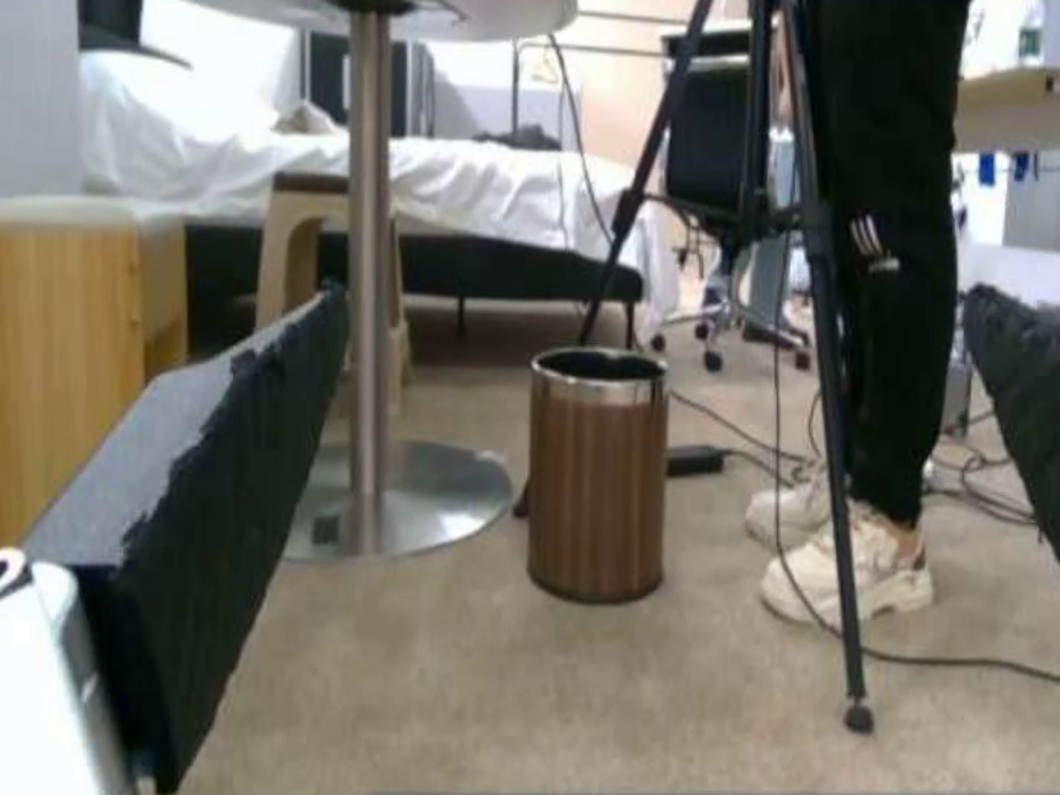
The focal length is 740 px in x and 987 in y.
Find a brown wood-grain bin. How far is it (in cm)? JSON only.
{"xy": [599, 469], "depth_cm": 106.7}
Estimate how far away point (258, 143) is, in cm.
232.2
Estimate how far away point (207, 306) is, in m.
2.36
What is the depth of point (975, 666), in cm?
100.8
